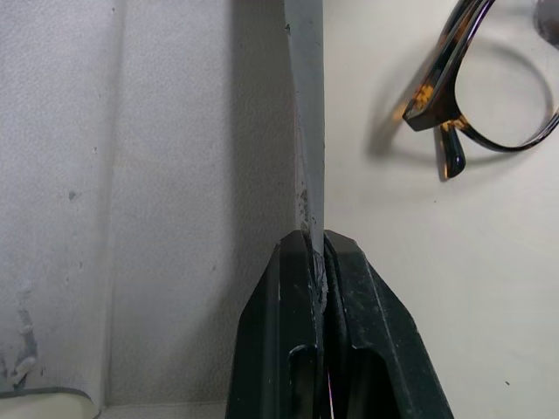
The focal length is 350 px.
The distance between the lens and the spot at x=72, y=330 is 10.1 cm.
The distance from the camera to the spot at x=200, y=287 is 10.7 cm.
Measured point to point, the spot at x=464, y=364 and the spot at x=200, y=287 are 8.3 cm apart.
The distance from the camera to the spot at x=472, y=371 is 10.0 cm.
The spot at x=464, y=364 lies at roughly 10.1 cm from the camera.
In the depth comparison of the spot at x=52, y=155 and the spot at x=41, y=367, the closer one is the spot at x=41, y=367.
